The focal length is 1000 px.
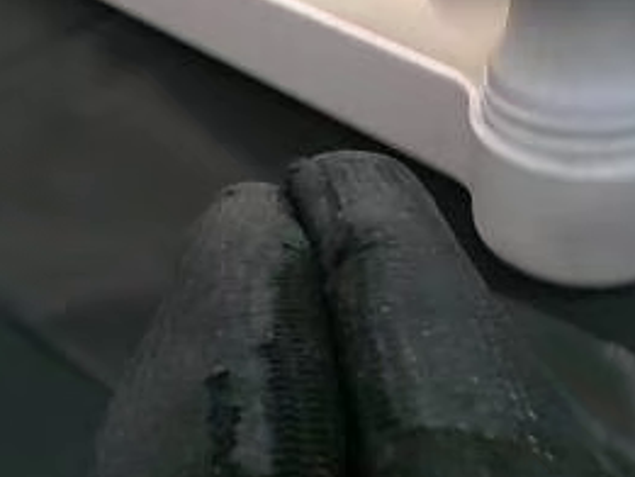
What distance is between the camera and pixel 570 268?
0.844 feet

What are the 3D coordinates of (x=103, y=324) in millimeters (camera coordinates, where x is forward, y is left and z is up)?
(260, 56, -22)

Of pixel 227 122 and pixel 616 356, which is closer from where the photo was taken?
pixel 616 356

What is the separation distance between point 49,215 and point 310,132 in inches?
3.42

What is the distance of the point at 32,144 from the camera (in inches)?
13.08

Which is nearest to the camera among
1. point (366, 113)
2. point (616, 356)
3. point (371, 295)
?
point (371, 295)

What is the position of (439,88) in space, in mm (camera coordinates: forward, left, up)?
(283, -34, 43)

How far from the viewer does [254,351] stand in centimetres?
6.7

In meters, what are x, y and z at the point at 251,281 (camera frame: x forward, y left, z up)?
(0.074, 0.005, -0.003)

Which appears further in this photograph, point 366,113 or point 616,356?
point 366,113

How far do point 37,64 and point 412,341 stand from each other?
1.105ft

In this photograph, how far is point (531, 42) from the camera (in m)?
0.238

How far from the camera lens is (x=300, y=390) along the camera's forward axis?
66 mm

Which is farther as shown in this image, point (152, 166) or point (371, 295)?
point (152, 166)

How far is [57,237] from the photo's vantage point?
0.291m

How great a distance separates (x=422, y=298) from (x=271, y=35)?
265mm

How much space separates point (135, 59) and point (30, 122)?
0.052 metres

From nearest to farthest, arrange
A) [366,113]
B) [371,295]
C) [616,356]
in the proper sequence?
1. [371,295]
2. [616,356]
3. [366,113]

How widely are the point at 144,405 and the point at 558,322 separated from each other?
0.652ft

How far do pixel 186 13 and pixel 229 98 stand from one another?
41mm

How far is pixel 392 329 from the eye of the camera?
0.070 meters

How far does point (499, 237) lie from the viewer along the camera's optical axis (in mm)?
266

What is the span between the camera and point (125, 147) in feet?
1.071
